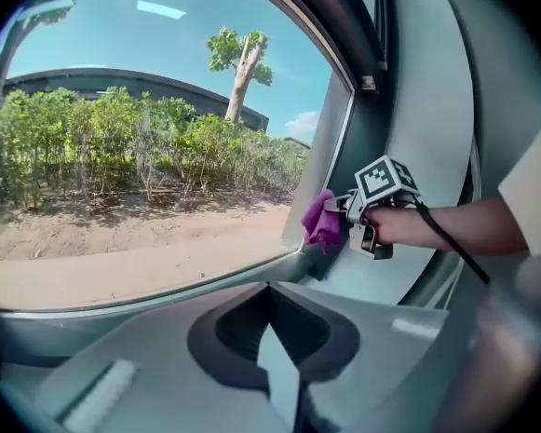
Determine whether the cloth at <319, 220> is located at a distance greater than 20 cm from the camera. yes
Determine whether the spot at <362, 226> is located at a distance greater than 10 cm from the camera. yes
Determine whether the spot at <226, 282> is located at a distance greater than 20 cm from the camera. yes
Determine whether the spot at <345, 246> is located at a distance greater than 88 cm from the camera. no
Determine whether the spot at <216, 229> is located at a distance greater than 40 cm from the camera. yes
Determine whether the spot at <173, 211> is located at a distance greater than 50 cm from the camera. yes
